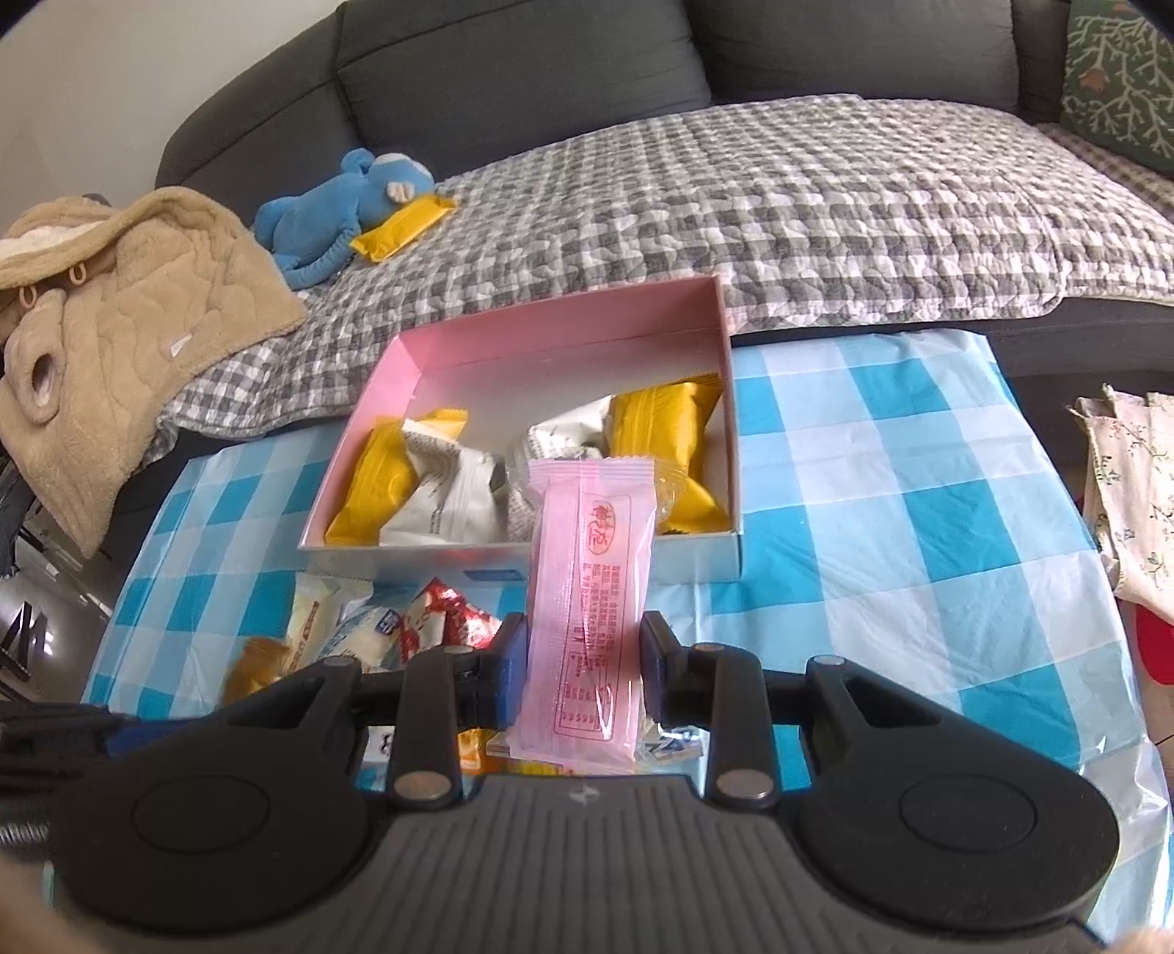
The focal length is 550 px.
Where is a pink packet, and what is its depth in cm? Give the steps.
Position in the image: (596, 525)
Endpoints: (530, 608), (639, 617)
Span in the image = sqrt((639 - 530)^2 + (617 - 608)^2) = 109 px
Actual span ≈ 2.8 cm
Distance from the camera = focal length * actual span / span in the image = 550 * 2.8 / 109 = 14.1 cm
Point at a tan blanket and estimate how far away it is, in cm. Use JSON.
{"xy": [161, 306], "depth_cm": 59.0}
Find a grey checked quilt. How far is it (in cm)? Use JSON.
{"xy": [829, 210], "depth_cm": 34.5}
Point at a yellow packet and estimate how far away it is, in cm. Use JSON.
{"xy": [422, 213], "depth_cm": 57.9}
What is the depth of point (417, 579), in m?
0.30
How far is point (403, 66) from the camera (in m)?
0.64
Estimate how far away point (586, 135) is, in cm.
66.5
